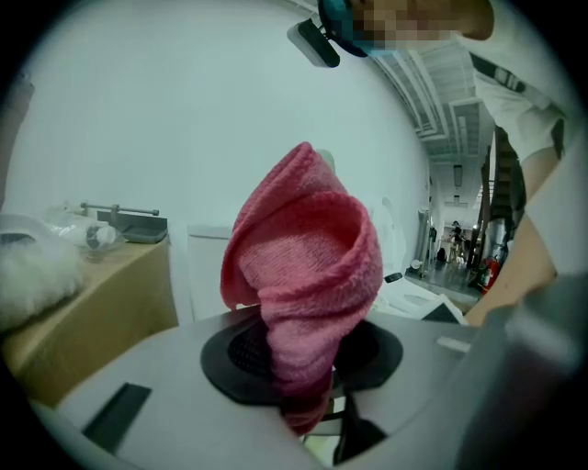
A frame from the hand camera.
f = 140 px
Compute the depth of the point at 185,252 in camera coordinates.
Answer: 39 cm
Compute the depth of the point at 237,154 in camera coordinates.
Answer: 44 cm
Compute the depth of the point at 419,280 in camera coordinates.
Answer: 144 cm
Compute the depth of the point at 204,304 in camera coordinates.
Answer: 26 cm
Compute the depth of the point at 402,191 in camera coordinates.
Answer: 119 cm
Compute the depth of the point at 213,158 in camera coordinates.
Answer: 41 cm
